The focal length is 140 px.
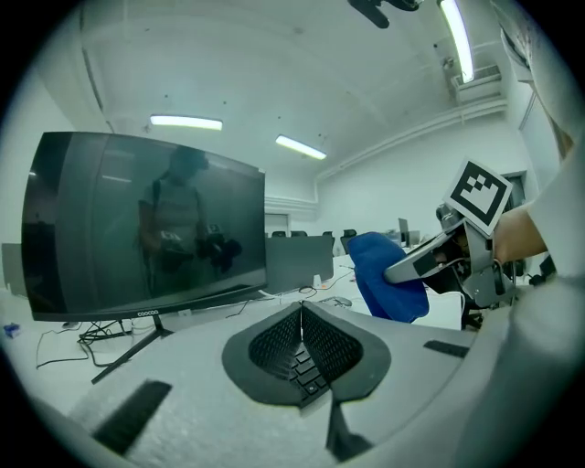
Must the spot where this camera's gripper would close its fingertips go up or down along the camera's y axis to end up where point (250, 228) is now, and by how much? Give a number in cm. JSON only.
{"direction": "up", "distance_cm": 6.7}

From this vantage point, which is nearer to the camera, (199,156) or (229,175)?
(199,156)

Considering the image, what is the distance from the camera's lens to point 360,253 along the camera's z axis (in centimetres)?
20.8

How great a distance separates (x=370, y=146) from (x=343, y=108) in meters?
1.05

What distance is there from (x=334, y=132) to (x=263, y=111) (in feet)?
5.15

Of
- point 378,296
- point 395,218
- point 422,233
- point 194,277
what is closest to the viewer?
point 378,296

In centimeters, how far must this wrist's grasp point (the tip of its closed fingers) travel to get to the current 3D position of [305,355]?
20.0

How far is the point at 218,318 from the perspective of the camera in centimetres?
35.8

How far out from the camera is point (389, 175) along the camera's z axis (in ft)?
8.10

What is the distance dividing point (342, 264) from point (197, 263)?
102.8 centimetres

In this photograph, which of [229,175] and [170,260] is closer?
[170,260]

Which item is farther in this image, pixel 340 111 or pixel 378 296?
pixel 340 111

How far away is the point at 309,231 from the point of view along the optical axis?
4.34 meters

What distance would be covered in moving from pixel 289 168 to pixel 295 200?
100.3cm

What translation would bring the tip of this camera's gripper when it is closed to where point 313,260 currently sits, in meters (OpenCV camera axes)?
(0.074, 0.076, 0.537)

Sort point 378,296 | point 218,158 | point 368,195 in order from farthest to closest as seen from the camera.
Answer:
point 368,195 > point 218,158 > point 378,296

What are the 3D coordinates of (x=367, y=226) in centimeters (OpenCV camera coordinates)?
(162.3, -17.5, 295.4)

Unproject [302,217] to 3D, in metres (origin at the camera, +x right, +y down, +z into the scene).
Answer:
(0.167, -0.522, 4.255)

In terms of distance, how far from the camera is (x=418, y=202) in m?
2.09

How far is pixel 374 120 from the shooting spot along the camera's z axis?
2162 mm

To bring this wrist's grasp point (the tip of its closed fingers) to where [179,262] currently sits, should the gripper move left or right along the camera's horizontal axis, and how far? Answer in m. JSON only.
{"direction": "left", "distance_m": 0.248}

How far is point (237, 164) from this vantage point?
0.33 m

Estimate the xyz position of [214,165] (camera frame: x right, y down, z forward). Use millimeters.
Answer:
(-200, -166, 288)

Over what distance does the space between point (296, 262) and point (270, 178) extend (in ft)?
11.05

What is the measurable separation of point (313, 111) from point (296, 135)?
0.71 m

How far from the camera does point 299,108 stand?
2039 mm

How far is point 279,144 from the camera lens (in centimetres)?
297.2
